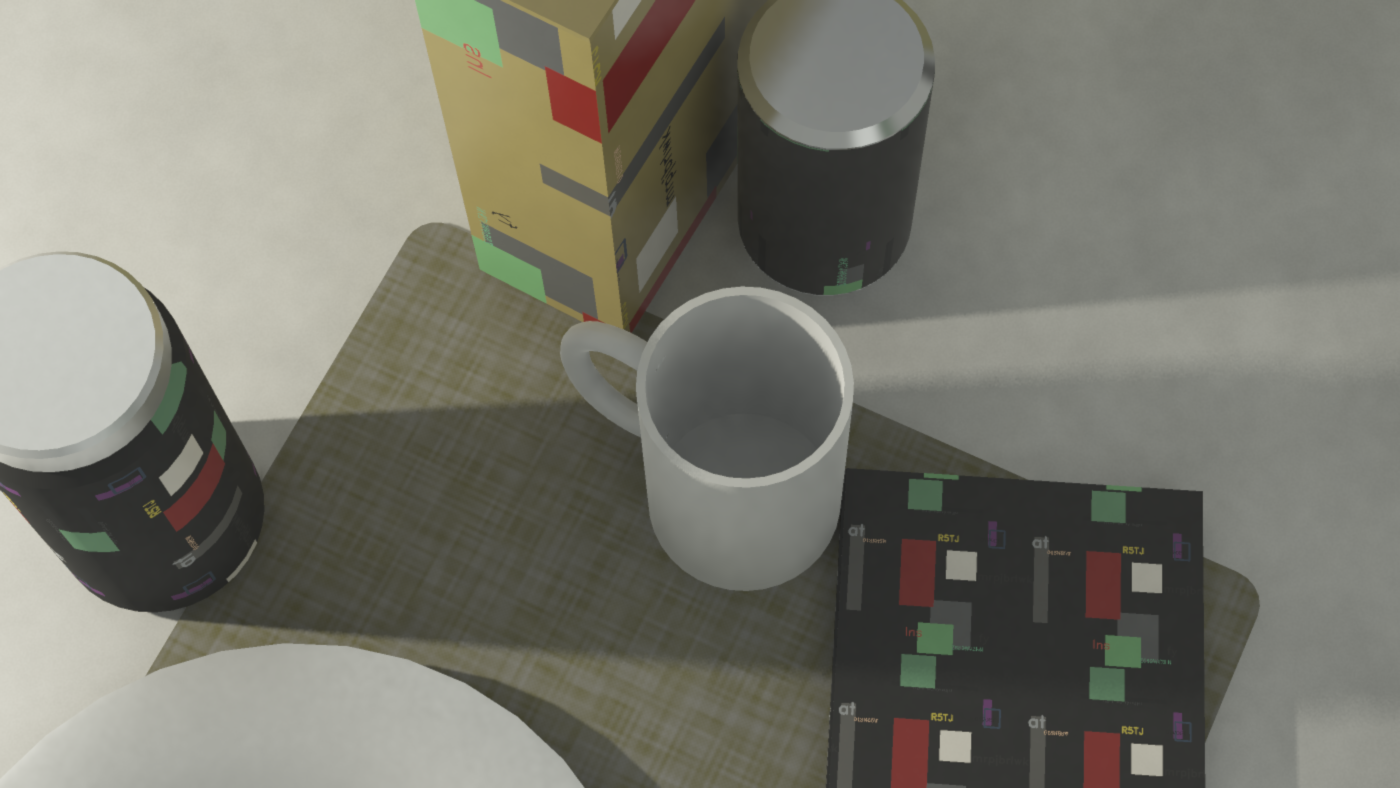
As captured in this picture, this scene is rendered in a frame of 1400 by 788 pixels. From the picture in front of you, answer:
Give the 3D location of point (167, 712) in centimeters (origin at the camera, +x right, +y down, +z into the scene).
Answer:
(-18.3, 11.0, 79.0)

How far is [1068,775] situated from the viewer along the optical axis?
78.0cm

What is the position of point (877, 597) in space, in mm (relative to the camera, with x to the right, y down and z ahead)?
(62, 71, 805)

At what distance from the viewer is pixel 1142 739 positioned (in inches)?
30.86

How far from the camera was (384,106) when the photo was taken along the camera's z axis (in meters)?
0.897

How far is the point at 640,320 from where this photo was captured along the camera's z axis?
2.816 ft

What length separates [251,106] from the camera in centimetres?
89.8

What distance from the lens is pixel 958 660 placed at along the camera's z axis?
0.796 m

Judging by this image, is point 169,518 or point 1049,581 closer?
point 169,518

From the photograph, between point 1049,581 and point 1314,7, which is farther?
point 1314,7

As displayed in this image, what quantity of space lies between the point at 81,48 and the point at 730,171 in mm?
264

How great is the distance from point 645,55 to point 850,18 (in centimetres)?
9.0

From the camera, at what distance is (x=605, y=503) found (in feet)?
2.725

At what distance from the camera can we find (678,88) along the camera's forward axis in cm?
76.1

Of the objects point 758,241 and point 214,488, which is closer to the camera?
point 214,488

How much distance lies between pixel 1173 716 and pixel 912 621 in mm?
95

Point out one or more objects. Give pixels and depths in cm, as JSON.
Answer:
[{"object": "jar", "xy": [118, 437], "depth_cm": 68.6}, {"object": "can", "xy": [830, 139], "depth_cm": 75.2}]

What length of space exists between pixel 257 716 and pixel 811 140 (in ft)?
0.898
